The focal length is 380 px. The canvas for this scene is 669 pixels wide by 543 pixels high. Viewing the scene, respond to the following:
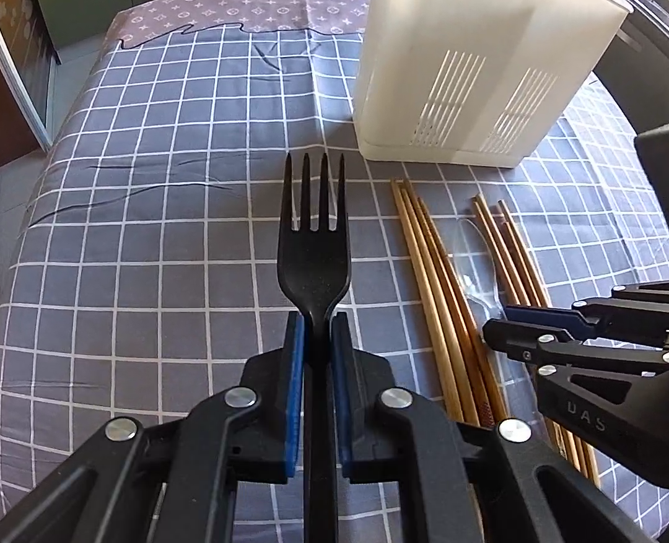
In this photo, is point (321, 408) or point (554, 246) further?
point (554, 246)

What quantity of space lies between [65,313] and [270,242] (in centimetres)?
12.7

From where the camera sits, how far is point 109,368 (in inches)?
6.62

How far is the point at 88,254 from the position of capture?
0.626 ft

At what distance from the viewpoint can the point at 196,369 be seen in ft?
0.580

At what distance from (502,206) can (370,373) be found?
201mm

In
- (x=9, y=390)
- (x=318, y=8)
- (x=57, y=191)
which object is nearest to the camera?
(x=9, y=390)

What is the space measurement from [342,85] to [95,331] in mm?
248

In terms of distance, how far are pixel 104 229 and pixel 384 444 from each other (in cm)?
20.3

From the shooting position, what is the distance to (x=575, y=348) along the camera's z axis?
0.133 metres

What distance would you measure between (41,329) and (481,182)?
0.300 metres

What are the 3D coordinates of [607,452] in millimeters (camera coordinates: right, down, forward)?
(88, 61, 89)

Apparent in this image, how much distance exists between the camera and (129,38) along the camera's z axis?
10.96 inches

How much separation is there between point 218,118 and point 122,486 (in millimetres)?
247

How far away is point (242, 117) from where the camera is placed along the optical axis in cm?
24.9

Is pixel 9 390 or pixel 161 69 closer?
pixel 9 390

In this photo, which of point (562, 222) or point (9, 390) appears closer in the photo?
point (9, 390)

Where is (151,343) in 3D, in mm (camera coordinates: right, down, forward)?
(-93, 39, 178)

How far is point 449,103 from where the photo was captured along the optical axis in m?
0.197

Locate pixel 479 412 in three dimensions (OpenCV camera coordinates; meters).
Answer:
(0.078, 0.077, 0.185)

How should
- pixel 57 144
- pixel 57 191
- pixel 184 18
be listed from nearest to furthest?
pixel 57 191
pixel 57 144
pixel 184 18

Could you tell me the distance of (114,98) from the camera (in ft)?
0.798

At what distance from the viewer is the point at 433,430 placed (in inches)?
2.86
